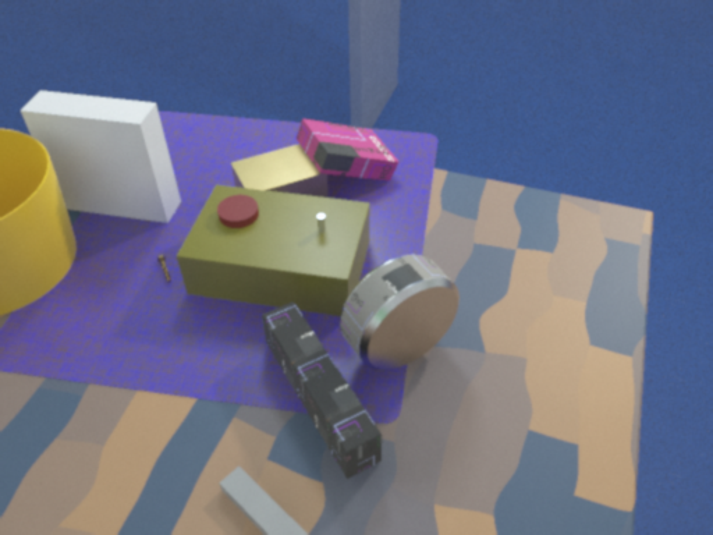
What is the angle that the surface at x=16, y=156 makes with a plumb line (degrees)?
3 degrees

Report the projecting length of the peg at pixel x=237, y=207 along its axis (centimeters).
0.8 cm

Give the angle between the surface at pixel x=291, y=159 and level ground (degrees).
0 degrees

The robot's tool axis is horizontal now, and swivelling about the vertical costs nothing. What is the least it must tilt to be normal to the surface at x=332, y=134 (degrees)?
65 degrees

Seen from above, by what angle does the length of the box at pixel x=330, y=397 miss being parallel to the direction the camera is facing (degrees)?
29 degrees

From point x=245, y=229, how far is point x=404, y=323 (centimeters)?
16.5 cm

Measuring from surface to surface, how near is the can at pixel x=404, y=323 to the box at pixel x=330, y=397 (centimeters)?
1.7 cm

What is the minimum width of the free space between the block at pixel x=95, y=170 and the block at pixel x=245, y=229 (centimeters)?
5.0 cm

